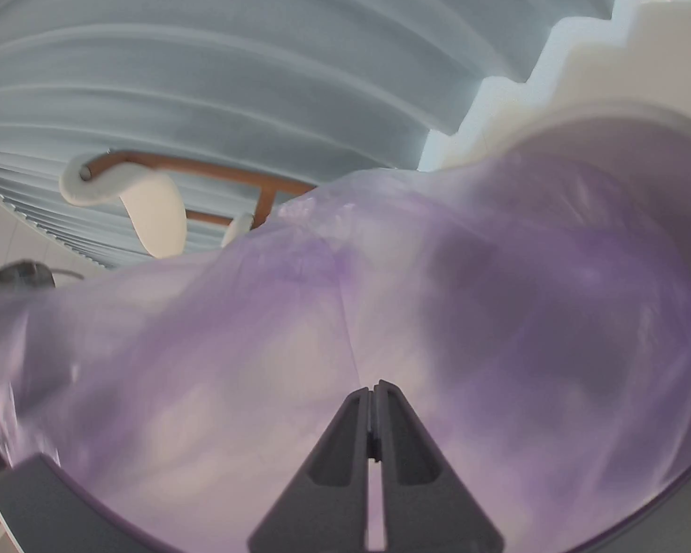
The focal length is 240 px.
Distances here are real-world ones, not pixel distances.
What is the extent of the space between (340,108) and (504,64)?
354 mm

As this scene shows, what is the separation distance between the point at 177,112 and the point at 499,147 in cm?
81.1

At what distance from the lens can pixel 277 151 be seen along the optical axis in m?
0.626

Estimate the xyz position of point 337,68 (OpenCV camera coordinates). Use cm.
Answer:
(-2.4, -36.2, 34.4)

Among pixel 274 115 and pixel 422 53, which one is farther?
pixel 274 115

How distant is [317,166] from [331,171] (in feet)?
0.144

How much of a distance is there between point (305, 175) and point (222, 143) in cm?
25.8

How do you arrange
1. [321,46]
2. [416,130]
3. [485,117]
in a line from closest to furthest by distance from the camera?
[321,46], [485,117], [416,130]

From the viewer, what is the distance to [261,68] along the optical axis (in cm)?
40.5

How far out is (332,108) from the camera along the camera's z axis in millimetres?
486

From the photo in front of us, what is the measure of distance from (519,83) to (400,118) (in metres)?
0.283

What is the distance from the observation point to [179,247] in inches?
25.97

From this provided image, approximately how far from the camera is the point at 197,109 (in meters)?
0.523

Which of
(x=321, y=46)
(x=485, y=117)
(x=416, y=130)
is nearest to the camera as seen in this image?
(x=321, y=46)

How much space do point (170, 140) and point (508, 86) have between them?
0.884 metres

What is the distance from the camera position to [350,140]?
0.545 meters

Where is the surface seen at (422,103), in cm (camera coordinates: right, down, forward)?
(14.5, -34.8, 40.5)

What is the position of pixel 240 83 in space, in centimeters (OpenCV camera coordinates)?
(-24.2, -41.3, 42.6)

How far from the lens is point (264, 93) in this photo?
0.448m

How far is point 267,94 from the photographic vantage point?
451 millimetres

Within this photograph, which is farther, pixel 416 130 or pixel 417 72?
pixel 416 130

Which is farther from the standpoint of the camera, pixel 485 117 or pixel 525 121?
pixel 485 117

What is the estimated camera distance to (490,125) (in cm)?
39.7
